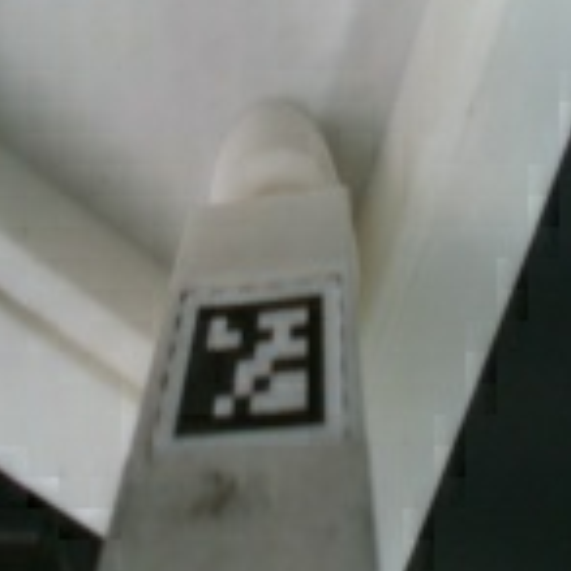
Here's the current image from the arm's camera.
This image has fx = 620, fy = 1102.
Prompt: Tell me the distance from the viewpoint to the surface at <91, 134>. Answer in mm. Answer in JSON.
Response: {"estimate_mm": 148}

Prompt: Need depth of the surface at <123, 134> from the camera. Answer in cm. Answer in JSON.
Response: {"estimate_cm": 14.9}

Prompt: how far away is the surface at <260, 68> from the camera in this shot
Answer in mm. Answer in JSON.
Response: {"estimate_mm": 148}

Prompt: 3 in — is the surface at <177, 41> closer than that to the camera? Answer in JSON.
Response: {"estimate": false}

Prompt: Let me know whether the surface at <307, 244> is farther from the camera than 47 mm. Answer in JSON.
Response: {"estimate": true}

